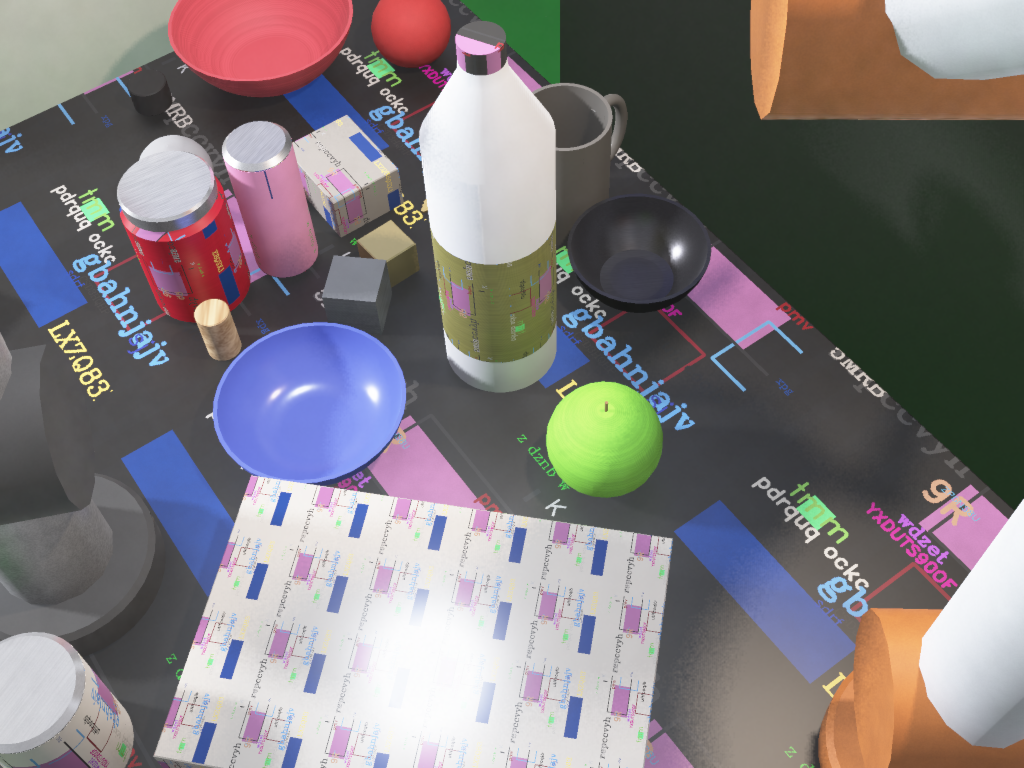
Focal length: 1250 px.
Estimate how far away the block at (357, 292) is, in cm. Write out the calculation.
Physical size ≈ 5.6 cm
Endpoints: (349, 325), (366, 258)
Size in pixels = √((366 - 349)² + (325 - 258)²) = 69 px
Depth = focal length × physical size / size in pixels = 1250 × 5.6 / 69 = 101.4 cm
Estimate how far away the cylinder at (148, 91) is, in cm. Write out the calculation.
Physical size ≈ 4.2 cm
Endpoints: (142, 70), (156, 114)
Size in pixels = √((156 - 142)² + (114 - 70)²) = 46 px
Depth = focal length × physical size / size in pixels = 1250 × 4.2 / 46 = 114.1 cm
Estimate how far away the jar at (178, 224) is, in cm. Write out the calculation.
Physical size ≈ 11.9 cm
Endpoints: (155, 153), (203, 301)
Size in pixels = √((203 - 155)² + (301 - 153)²) = 156 px
Depth = focal length × physical size / size in pixels = 1250 × 11.9 / 156 = 95.4 cm
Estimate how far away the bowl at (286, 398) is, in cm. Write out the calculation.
Physical size ≈ 14.0 cm
Endpoints: (217, 388), (402, 415)
Size in pixels = √((402 - 217)² + (415 - 388)²) = 187 px
Depth = focal length × physical size / size in pixels = 1250 × 14.0 / 187 = 93.6 cm
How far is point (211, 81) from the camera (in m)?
1.11
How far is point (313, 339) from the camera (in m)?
0.97
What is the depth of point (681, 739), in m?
0.81
